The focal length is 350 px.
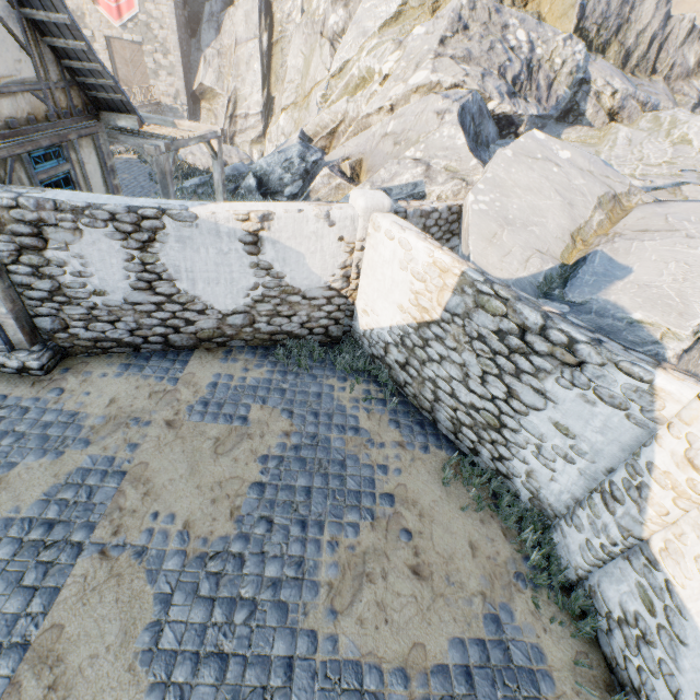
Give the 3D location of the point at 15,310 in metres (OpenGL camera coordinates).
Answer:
(-5.63, 0.67, -5.90)

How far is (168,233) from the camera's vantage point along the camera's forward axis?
5.83 m

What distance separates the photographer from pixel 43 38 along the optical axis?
19.8ft

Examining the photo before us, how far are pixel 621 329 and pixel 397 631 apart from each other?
4.67 m

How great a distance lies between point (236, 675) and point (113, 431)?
393 cm

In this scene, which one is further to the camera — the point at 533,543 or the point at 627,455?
the point at 533,543

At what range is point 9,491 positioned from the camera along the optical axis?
4.79 m

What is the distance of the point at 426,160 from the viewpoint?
9.91 m

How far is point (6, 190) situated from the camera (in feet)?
16.5

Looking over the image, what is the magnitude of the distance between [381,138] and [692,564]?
1336cm

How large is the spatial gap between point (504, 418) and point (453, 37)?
1513 cm

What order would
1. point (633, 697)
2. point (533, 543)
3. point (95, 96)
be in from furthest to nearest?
point (95, 96), point (533, 543), point (633, 697)

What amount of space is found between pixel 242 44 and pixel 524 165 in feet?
106

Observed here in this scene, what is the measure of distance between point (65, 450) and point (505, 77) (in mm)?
18156

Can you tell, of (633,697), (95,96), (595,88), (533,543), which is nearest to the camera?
(633,697)

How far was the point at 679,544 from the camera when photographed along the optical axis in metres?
3.50

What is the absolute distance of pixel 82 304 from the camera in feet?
20.4

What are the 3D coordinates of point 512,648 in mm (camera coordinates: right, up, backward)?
(1936, -3553, -4172)

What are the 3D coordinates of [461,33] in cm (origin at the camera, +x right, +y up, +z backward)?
(423, 1206, -1334)

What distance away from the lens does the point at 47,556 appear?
427 cm

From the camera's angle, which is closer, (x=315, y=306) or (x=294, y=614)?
(x=294, y=614)

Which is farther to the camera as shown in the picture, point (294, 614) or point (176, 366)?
point (176, 366)

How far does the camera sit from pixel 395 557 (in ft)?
15.7
